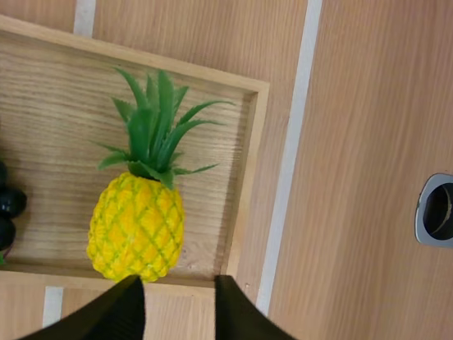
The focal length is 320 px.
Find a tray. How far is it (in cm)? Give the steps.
Pixel: (44, 82)
Edge pixels: (69, 286), (110, 43)
Size in the image = √((110 − 69)² + (286 − 43)²) = 246 px
True size ≈ 15.9 cm
Depth = focal length × true size / size in the image = 320 × 15.9 / 246 = 20.7 cm
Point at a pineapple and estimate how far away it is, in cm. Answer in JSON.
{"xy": [137, 221], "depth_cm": 17.4}
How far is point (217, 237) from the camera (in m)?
0.24
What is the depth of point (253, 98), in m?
0.23
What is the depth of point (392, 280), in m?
0.30
